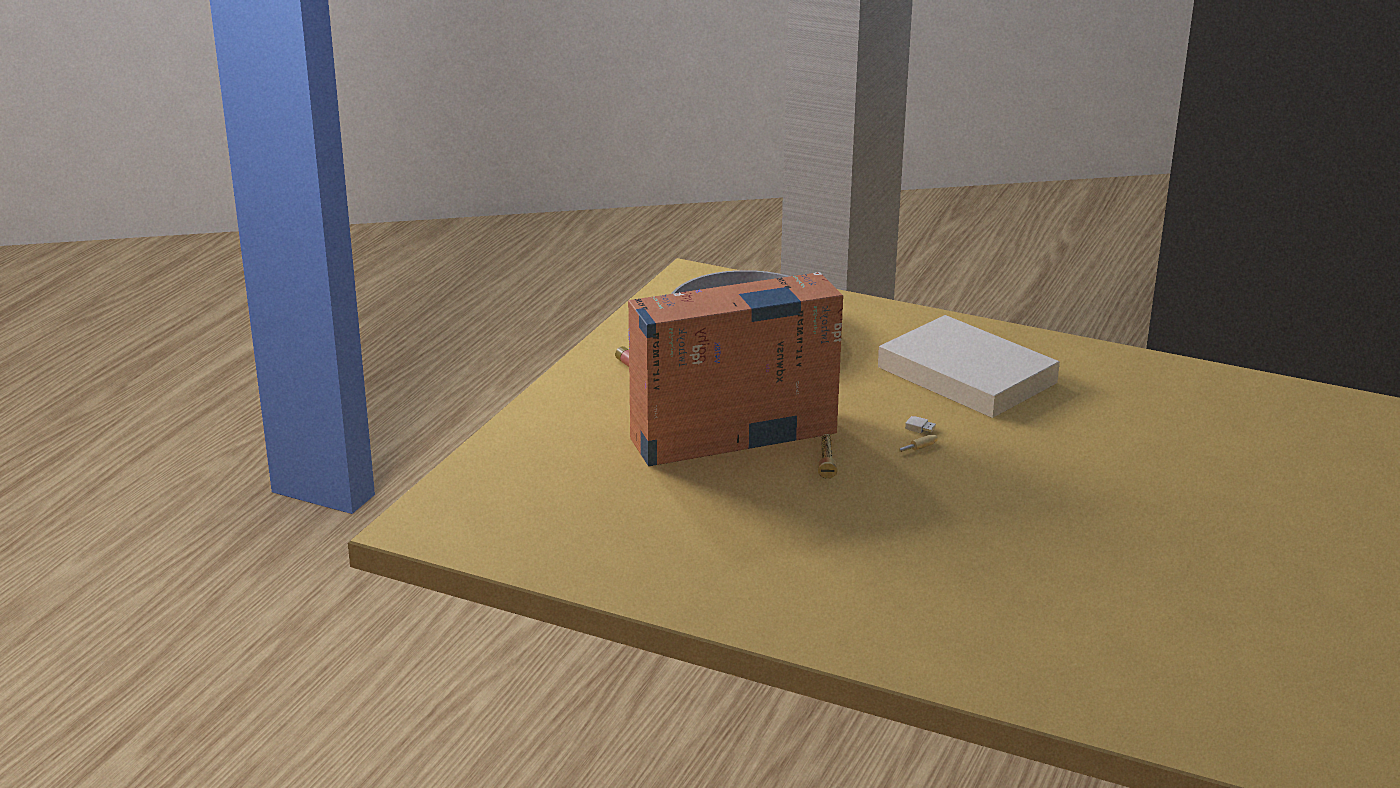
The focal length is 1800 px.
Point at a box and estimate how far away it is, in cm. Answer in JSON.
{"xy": [968, 365], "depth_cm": 189.9}
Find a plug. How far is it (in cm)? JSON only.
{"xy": [920, 443], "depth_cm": 179.2}
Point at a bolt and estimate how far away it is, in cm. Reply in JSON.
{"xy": [827, 460], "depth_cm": 174.0}
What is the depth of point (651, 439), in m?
1.751
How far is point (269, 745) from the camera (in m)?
2.774
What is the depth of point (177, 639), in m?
3.013
